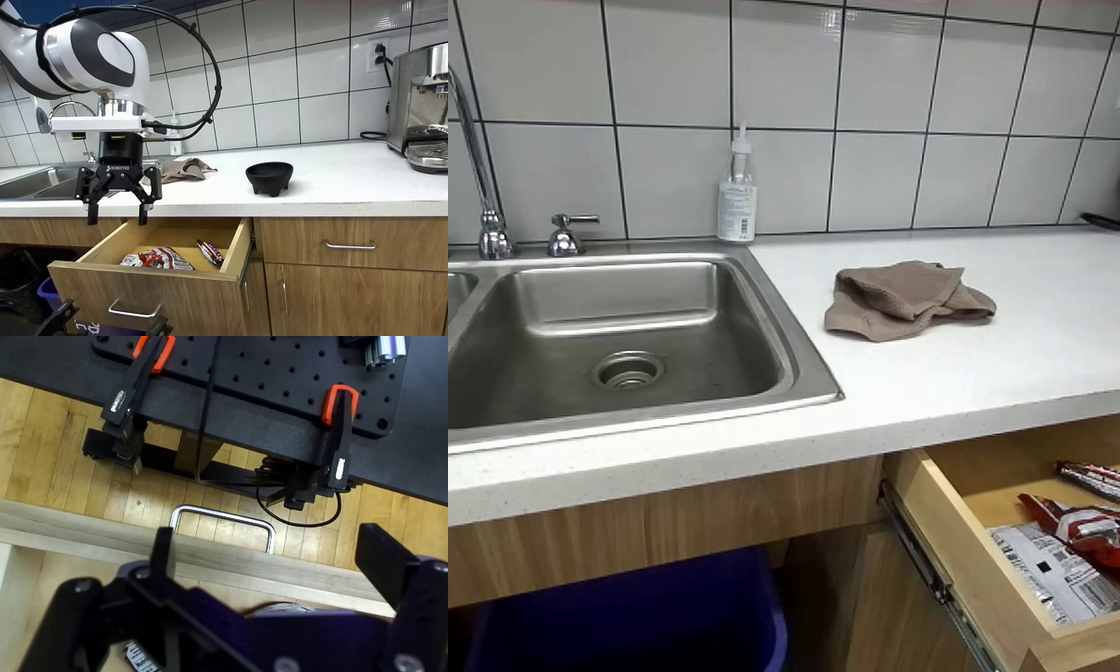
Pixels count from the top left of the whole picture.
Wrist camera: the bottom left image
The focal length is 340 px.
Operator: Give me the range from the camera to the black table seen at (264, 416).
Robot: 34.1 cm
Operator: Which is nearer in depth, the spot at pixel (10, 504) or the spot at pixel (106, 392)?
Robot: the spot at pixel (10, 504)
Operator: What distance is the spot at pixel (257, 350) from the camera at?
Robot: 33.3 cm
